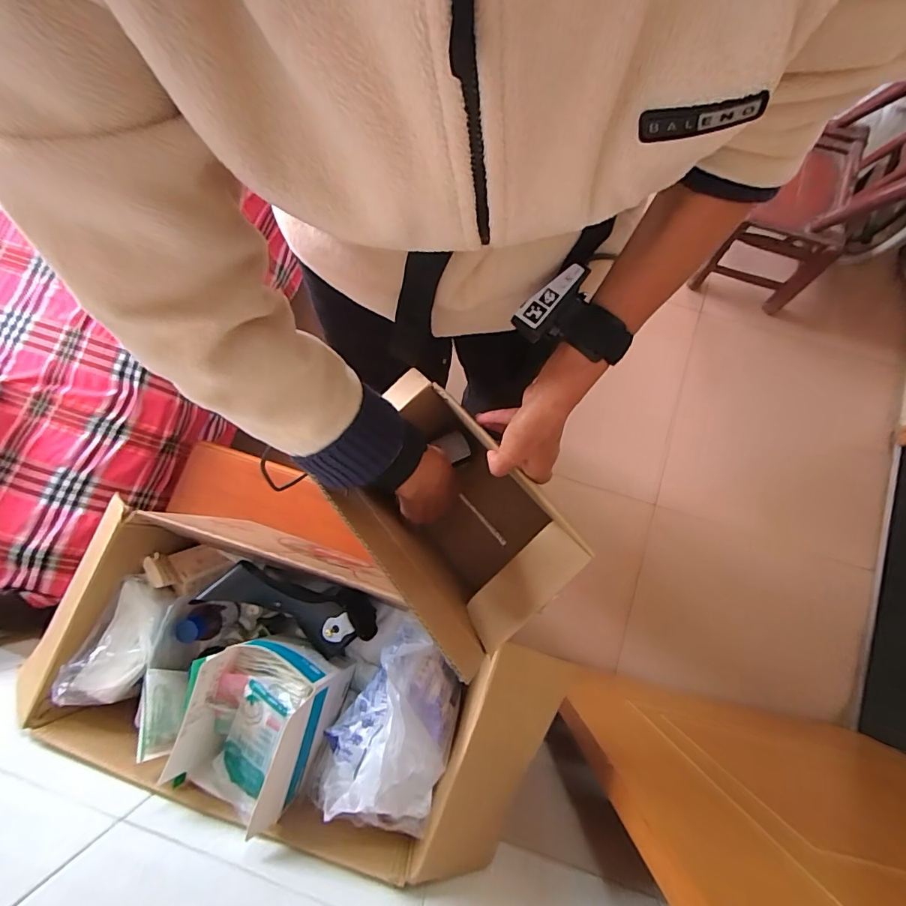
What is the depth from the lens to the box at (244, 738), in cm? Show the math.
Opposite edges: (333, 665), (246, 838)
Real size across the line of sight ≈ 22.0 cm
Size in pixels = √((333 - 246)² + (838 - 665)²) = 194 px
Focal length ≈ 470 px
Distance from the camera = focal length × real size / size in pixels = 470 × 22.0 / 194 = 53.3 cm
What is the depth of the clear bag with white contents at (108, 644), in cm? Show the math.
Opposite edges: (165, 589), (78, 706)
Real size across the line of sight ≈ 17.3 cm
Size in pixels = √((165 - 78)² + (706 - 589)²) = 146 px
Distance from the camera = focal length × real size / size in pixels = 470 × 17.3 / 146 = 55.7 cm
